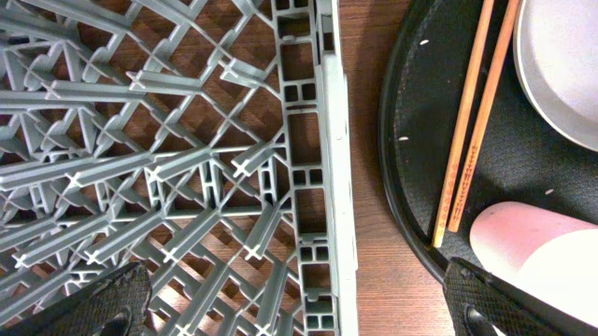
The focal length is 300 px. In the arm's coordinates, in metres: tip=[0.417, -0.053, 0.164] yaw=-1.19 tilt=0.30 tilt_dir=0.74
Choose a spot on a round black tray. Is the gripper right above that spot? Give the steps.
Round black tray: at (533, 163)
Spot straight below the gripper: (319, 177)
Gap right in the picture ≈ 0.170 m
Gap up in the picture ≈ 0.016 m
Picture right, in the arm's axes = (cos(yaw), sin(yaw)) = (cos(-1.19), sin(-1.19)) = (0.372, -0.928)
Picture up, in the arm's axes = (-sin(yaw), cos(yaw)) = (0.928, 0.372)
Move = gap right * picture right + gap up * picture up = 0.170 * (0.372, -0.928) + 0.016 * (0.928, 0.372) = (0.078, -0.152) m
Goal = tip + move = (0.417, -0.053) + (0.078, -0.152) = (0.495, -0.205) m
Distance to move = sqrt(0.078^2 + (-0.152)^2) = 0.171 m
Lined up (within 0.02 m)? 0.171 >= 0.02, so no
